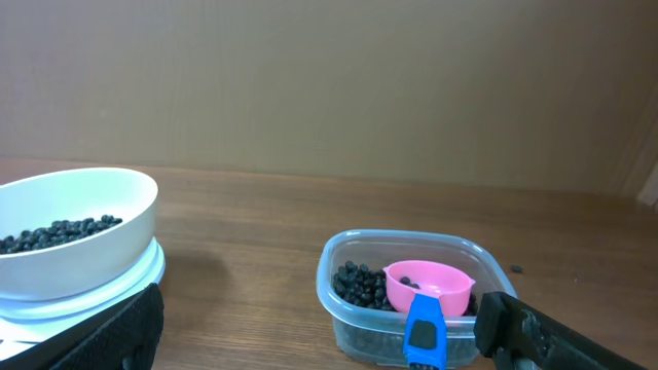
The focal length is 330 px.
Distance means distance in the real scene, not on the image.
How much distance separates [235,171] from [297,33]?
0.908ft

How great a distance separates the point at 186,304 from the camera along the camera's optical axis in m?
0.337

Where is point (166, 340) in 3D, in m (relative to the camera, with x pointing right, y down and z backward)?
(-0.144, 0.141, -0.298)

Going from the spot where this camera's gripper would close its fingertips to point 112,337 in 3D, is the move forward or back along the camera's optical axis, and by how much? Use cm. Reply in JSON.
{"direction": "back", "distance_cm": 2.1}

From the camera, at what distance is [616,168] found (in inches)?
23.79

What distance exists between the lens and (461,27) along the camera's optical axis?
0.525m

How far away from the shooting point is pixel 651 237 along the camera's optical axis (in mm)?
491

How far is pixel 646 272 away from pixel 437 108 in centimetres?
36.0

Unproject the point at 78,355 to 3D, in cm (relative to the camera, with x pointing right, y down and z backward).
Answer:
(-4.8, 3.3, -6.4)

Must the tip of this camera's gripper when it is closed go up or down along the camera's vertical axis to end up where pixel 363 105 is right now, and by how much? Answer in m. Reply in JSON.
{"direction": "up", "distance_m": 0.174}

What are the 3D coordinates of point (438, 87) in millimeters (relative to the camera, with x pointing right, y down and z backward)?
(192, -164, -566)

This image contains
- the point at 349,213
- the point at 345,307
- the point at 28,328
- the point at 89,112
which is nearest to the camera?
the point at 345,307

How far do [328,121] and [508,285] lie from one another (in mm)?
408

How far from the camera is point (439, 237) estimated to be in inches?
13.17

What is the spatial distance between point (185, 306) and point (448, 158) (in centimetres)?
49.5

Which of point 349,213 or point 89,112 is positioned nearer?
point 349,213

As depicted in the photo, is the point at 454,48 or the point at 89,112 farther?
the point at 89,112

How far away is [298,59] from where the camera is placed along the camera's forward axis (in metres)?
0.560

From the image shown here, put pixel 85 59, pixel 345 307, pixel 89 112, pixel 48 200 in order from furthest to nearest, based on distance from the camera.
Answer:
pixel 89 112
pixel 85 59
pixel 48 200
pixel 345 307

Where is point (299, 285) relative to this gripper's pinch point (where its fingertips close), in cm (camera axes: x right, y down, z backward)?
(-2.8, 7.7, -27.6)

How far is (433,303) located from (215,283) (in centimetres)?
23.6

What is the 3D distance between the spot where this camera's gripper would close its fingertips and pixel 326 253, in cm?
21.2

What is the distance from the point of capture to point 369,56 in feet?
1.810

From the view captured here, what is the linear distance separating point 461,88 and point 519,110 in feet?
0.366

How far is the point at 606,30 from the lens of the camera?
516 mm

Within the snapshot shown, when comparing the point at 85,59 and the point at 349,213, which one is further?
the point at 85,59

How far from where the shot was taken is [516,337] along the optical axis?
8.0 cm
